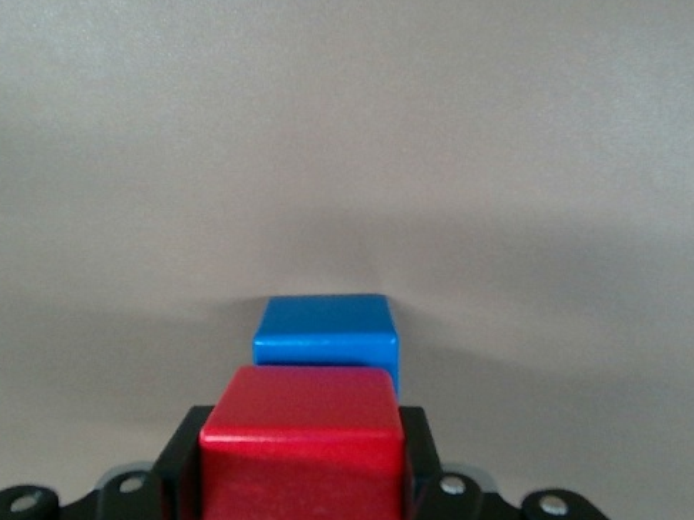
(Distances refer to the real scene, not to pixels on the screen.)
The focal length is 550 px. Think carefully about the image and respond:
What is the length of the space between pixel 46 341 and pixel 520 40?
226 millimetres

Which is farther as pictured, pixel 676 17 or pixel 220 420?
pixel 676 17

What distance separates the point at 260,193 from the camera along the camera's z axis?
217mm

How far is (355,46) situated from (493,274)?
0.11m

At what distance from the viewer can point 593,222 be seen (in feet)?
0.73

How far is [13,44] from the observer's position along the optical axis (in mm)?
203

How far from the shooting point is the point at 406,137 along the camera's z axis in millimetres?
214

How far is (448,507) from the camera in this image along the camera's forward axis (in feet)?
0.36

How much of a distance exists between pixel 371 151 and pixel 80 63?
0.379 ft

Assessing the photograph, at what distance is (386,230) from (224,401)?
0.10m

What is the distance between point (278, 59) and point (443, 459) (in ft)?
0.60

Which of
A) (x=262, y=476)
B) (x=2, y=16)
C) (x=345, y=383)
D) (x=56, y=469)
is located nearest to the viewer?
(x=262, y=476)

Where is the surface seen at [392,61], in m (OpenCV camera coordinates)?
(0.017, -0.076, 0.207)

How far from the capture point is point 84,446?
0.787 ft

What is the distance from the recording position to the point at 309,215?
0.22m

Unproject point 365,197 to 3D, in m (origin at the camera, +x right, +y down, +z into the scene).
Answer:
(0.007, -0.025, 0.219)

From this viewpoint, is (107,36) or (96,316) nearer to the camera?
(107,36)

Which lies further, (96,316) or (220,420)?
(96,316)

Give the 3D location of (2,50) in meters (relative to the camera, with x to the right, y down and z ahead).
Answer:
(-0.130, -0.079, 0.203)

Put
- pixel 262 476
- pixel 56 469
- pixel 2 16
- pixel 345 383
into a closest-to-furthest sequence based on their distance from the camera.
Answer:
pixel 262 476, pixel 345 383, pixel 2 16, pixel 56 469

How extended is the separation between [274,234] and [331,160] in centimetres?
3.7

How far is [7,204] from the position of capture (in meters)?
0.22

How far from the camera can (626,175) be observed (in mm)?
219
